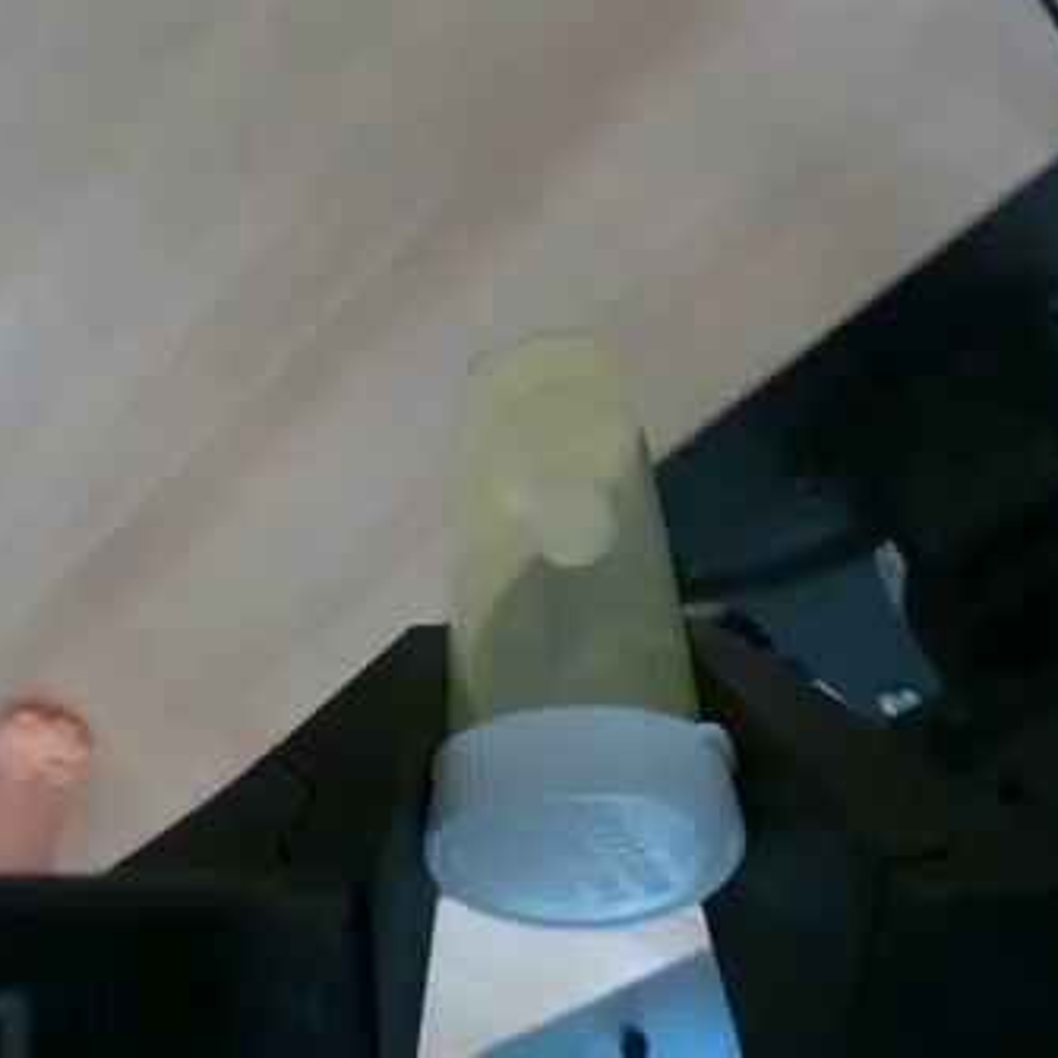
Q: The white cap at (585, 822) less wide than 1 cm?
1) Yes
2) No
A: 2
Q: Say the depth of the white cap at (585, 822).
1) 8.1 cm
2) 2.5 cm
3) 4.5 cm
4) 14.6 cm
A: 1
